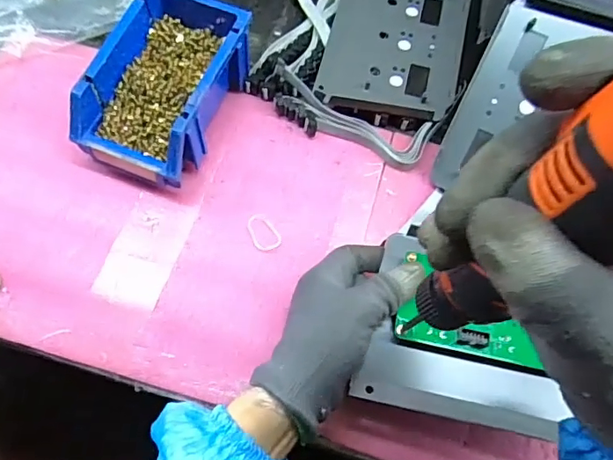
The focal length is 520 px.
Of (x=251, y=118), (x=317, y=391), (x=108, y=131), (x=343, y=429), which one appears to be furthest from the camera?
(x=251, y=118)

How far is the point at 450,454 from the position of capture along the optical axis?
1.286 ft

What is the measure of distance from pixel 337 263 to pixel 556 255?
248 mm

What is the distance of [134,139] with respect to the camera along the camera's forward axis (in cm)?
44.0

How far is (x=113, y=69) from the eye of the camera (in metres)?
0.44

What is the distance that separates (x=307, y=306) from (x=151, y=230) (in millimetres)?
171

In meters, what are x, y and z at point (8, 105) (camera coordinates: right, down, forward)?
(-0.276, -0.115, 0.475)

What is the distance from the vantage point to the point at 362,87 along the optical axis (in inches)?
19.55

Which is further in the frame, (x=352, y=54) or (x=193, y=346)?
(x=352, y=54)

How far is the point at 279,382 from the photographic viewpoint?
315mm

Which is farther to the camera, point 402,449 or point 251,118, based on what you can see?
point 251,118

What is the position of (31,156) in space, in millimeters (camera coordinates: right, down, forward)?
(-245, -65, 457)

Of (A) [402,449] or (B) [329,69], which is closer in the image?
(A) [402,449]

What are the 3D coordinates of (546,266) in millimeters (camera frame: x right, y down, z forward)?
(64, 10, 140)

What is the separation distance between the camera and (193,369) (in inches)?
15.95

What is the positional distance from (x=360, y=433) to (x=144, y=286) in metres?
0.20

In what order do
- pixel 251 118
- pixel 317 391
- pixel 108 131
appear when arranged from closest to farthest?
pixel 317 391, pixel 108 131, pixel 251 118

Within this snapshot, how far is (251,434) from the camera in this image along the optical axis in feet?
1.02

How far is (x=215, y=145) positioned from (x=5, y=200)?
18.5cm

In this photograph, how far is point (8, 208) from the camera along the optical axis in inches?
17.17

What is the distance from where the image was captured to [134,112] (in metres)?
0.45

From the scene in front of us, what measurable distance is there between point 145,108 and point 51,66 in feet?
0.42

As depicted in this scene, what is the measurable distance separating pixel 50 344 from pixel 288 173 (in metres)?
0.24
